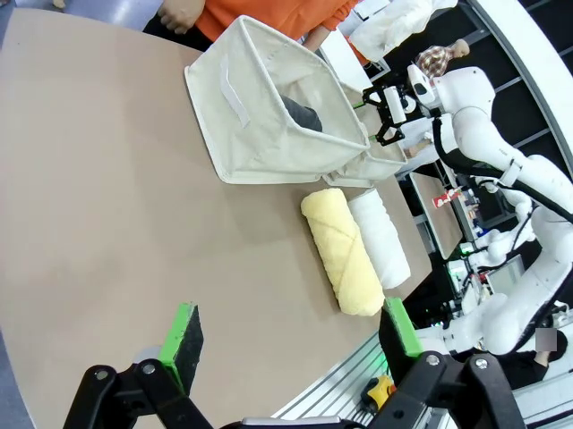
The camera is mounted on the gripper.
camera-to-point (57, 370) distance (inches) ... 7.9
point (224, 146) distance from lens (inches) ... 17.4
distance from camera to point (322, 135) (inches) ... 17.3
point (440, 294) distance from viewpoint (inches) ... 73.5
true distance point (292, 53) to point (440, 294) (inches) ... 71.3
